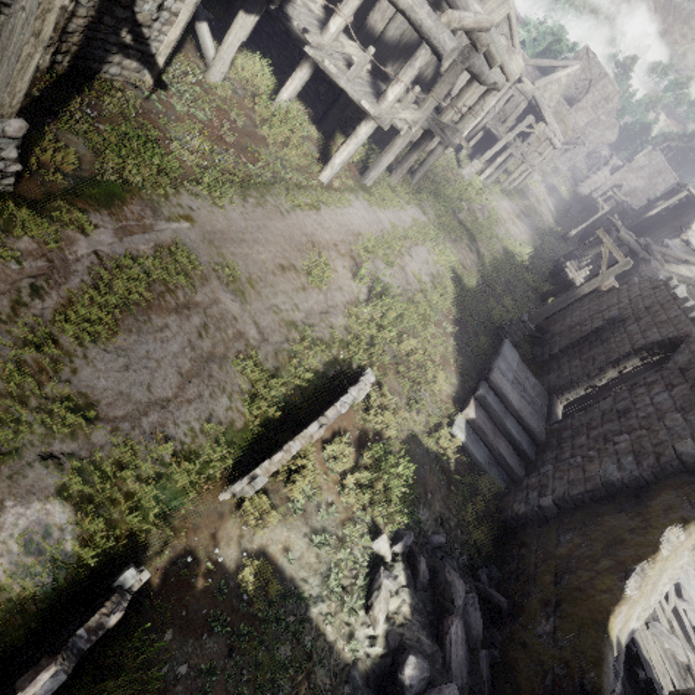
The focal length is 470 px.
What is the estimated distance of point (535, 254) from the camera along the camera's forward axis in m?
31.0

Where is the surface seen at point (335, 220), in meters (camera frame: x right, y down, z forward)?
(-0.30, -3.35, 12.18)

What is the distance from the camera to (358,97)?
12.2m

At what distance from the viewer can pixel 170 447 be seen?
6.35m

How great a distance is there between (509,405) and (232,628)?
29.7 feet

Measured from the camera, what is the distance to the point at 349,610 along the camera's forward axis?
282 inches

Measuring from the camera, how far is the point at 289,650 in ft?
20.9

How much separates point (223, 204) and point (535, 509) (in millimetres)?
9173

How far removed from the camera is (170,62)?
11295 millimetres

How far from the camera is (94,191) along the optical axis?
778 cm

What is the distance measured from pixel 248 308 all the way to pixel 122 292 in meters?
2.19

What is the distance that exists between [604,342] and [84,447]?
604 inches

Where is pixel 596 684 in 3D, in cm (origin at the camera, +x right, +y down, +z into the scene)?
(331, 445, 631)

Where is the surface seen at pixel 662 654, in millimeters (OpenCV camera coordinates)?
(6462, 6272, 9677)

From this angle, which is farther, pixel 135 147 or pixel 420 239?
pixel 420 239

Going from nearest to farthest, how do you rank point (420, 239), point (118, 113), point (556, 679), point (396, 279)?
point (556, 679)
point (118, 113)
point (396, 279)
point (420, 239)

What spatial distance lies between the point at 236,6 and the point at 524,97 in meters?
22.8

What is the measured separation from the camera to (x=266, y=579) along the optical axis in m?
6.61

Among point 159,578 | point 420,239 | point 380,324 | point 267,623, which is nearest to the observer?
point 159,578

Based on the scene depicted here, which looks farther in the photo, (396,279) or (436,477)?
(396,279)

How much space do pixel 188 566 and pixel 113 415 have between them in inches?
83.7

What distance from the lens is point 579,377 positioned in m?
14.8

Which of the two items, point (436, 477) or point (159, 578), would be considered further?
point (436, 477)
